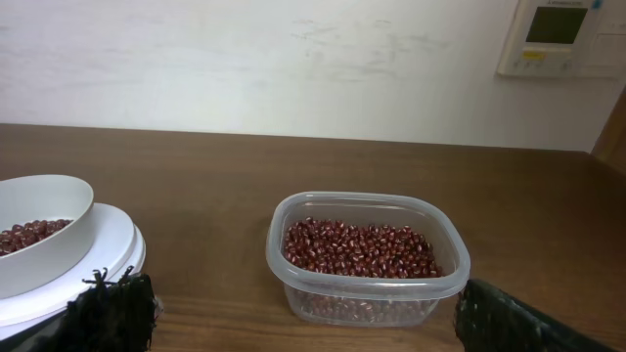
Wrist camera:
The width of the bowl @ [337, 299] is 154 millimeters.
